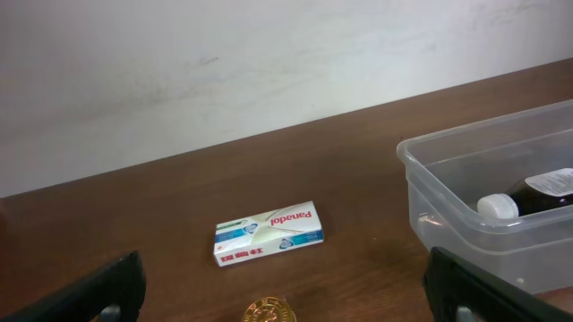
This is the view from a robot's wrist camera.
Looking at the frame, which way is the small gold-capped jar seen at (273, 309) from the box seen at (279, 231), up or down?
down
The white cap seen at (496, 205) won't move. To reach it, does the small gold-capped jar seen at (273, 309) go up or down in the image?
up
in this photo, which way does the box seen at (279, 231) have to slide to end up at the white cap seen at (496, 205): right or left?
right
